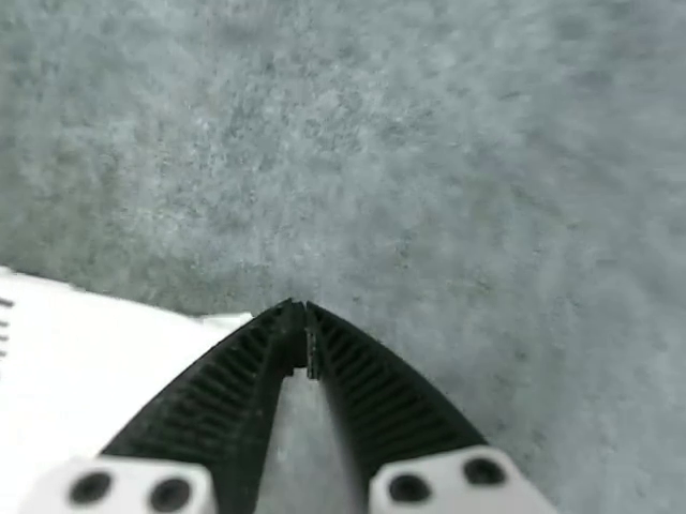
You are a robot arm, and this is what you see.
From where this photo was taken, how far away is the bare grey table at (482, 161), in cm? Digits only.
16.3

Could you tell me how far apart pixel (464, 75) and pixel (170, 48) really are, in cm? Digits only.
9.1

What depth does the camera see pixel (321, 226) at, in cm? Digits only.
15.8

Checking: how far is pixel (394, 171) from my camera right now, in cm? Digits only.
15.9

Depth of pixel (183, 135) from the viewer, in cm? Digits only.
14.7

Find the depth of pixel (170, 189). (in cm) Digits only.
14.9

